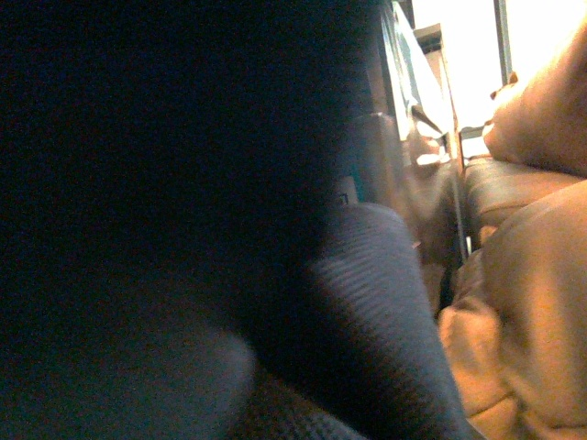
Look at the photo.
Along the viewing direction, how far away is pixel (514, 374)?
14.1 centimetres
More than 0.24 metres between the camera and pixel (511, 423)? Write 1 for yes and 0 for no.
0
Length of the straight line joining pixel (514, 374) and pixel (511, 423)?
1.8 centimetres
